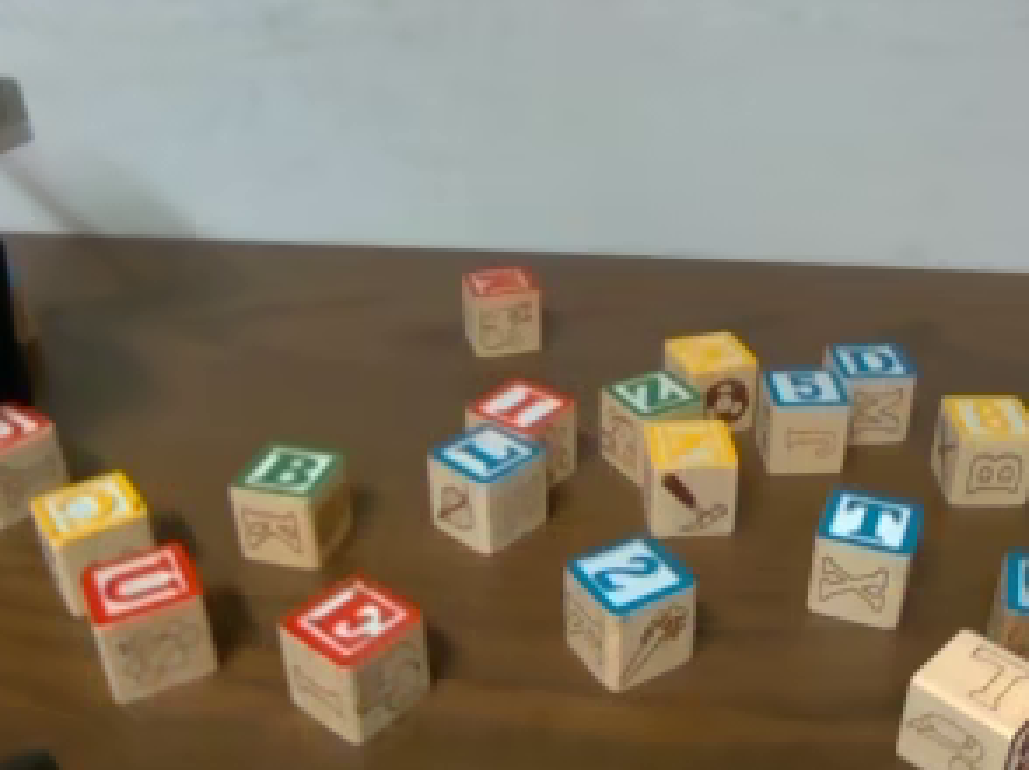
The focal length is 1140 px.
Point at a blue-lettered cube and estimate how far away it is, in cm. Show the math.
Pixel: (631, 586)
Edge pixels: (606, 547), (657, 674)
Size in the image = √((657 − 606)² + (674 − 547)²) = 137 px
Real size ≈ 4.1 cm
Depth = focal length × real size ÷ size in the image = 1140 × 4.1 ÷ 137 = 34.1 cm
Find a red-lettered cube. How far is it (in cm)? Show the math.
Pixel: (351, 635)
Edge pixels: (296, 696), (421, 618)
Size in the image = √((421 − 296)² + (696 − 618)²) = 147 px
Real size ≈ 4.3 cm
Depth = focal length × real size ÷ size in the image = 1140 × 4.3 ÷ 147 = 33.3 cm
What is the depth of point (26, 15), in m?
0.574
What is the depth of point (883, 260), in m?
0.617
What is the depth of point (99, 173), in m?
0.616
